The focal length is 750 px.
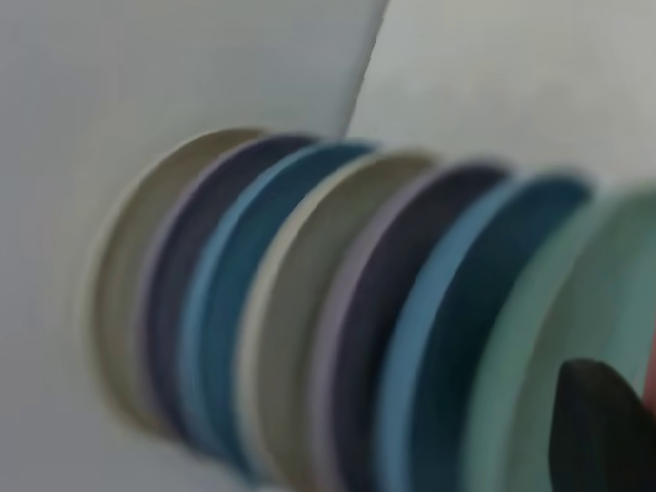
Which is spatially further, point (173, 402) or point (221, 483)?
point (221, 483)

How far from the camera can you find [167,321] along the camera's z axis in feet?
1.137

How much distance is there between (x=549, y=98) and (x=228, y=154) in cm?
23.0

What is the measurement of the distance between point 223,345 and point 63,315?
0.459ft

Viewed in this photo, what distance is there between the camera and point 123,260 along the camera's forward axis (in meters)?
0.370

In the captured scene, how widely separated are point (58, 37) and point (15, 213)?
0.092 m

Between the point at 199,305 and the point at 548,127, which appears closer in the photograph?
the point at 199,305

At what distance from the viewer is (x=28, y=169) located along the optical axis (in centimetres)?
39.1

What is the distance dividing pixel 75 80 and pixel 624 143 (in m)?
0.316

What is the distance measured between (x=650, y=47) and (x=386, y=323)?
284 millimetres

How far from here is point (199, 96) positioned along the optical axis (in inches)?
17.91

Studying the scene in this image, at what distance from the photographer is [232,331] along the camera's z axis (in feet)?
1.064

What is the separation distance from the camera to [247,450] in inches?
12.50

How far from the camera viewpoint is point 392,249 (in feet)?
0.984

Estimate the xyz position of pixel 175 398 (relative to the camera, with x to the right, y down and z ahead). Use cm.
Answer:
(-6.8, 6.9, 34.3)

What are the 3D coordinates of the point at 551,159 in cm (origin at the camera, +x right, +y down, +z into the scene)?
(14.1, -5.5, 47.5)

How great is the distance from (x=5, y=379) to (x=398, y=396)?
0.242 metres

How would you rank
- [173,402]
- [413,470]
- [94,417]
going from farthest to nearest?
1. [94,417]
2. [173,402]
3. [413,470]

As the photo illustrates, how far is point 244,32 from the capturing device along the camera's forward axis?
468 millimetres

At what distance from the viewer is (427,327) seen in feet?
0.873

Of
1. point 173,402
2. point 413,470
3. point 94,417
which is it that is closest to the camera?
point 413,470

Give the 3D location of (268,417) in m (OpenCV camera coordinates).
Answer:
(-0.024, 0.069, 0.303)

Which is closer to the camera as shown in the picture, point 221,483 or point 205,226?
point 205,226
